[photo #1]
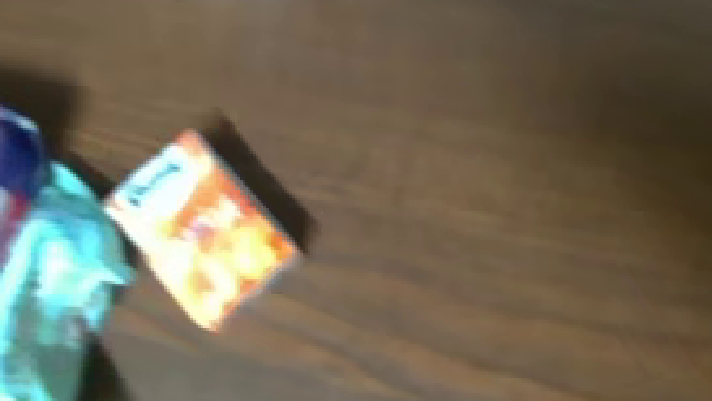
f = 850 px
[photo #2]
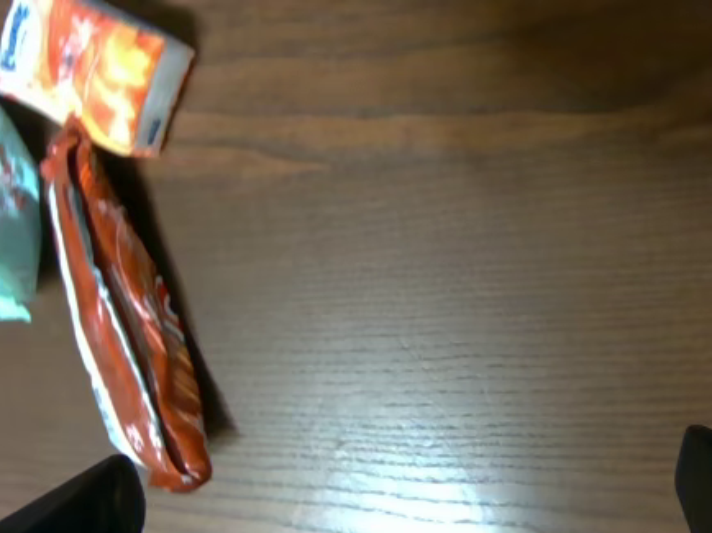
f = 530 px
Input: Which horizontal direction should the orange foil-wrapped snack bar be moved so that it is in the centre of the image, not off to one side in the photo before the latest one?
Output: right
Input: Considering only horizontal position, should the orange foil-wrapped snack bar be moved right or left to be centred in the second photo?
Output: right
